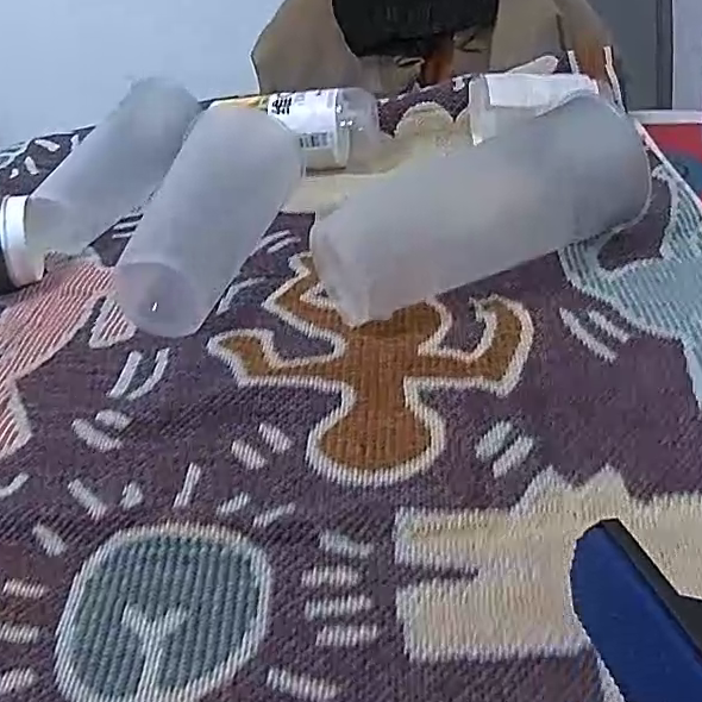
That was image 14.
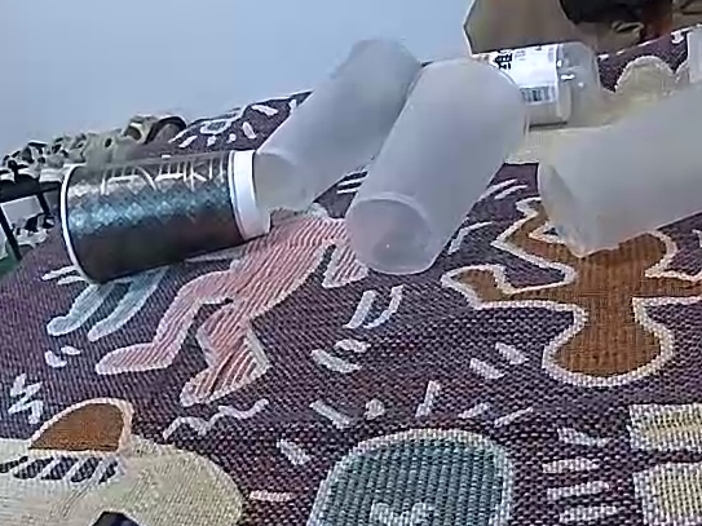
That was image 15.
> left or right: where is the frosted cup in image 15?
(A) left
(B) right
B
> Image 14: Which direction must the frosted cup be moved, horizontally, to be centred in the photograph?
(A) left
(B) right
B
